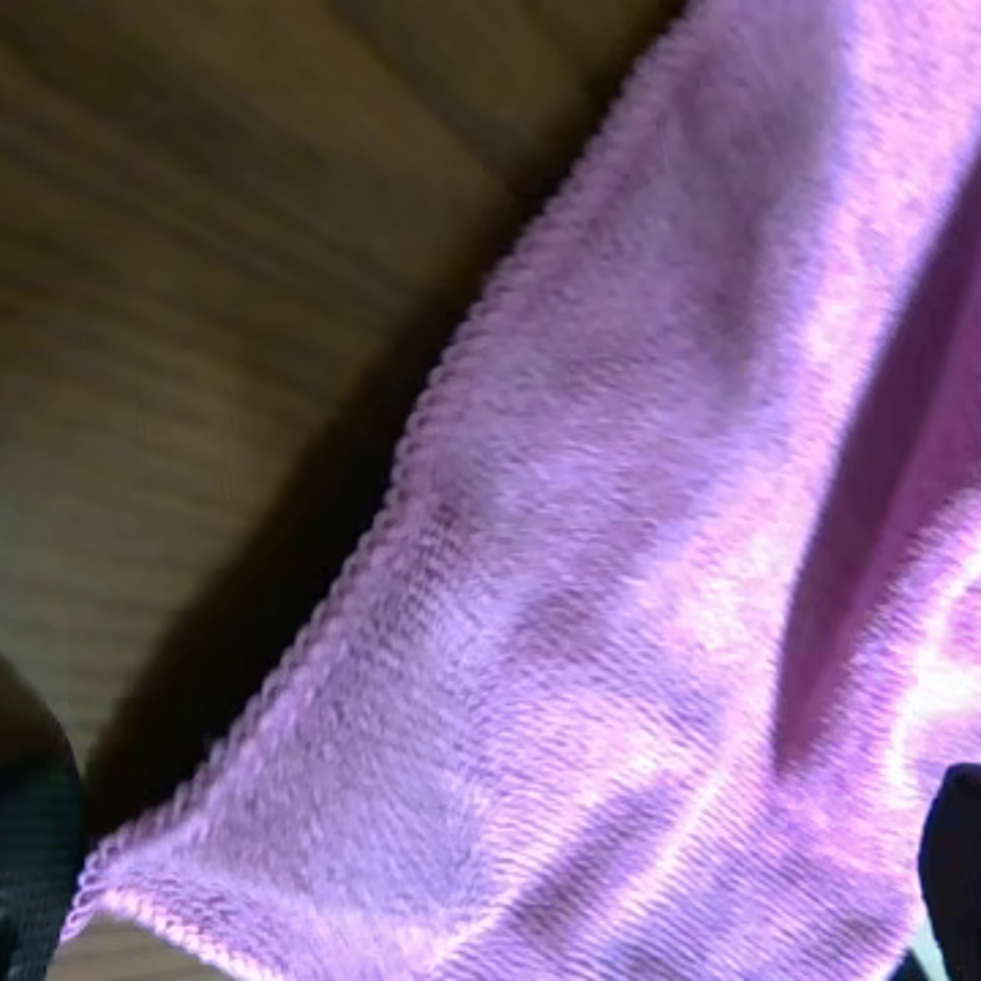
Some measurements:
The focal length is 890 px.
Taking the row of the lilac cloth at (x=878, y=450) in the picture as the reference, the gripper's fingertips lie below it.
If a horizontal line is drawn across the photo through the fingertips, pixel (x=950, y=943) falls below it.
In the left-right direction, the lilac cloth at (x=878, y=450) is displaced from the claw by 2.9 inches to the right.
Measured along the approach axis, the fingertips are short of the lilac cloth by 3.1 inches.
